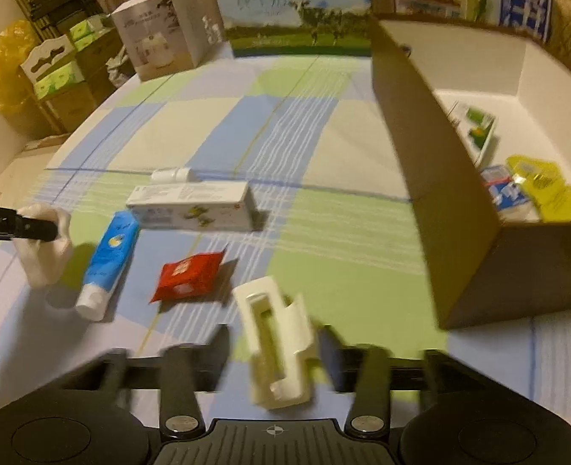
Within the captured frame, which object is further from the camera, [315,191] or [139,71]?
[139,71]

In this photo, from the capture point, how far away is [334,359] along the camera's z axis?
0.096 m

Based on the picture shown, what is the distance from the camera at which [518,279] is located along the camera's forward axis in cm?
13.8

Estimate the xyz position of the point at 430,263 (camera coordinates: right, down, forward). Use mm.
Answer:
(107, 21, 215)

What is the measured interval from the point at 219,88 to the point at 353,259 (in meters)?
0.375

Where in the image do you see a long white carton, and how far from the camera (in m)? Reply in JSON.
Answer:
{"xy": [189, 208], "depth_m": 0.267}

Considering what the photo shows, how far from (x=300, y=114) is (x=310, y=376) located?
30.9cm

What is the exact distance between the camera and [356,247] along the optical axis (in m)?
0.250

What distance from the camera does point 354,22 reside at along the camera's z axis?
0.426 m

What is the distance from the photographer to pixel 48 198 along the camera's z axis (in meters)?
0.387

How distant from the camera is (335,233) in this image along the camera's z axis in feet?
0.860

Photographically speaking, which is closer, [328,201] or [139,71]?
[328,201]

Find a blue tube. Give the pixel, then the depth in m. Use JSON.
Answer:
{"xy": [109, 256], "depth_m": 0.271}

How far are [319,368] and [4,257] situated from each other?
45.4 centimetres

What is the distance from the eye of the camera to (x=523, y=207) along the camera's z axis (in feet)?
0.696

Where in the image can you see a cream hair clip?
(271, 315)

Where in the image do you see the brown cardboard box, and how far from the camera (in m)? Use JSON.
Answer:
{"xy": [444, 200], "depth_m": 0.175}

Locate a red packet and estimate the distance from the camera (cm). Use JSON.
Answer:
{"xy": [185, 274], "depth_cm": 22.6}

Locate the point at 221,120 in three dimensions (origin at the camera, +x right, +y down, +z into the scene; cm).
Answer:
(-8.5, -15.3, 40.6)

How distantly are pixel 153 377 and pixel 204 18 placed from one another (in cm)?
70.9

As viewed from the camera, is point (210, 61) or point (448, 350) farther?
point (210, 61)

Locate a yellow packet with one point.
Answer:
(547, 183)

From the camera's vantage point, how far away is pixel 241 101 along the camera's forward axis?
428mm
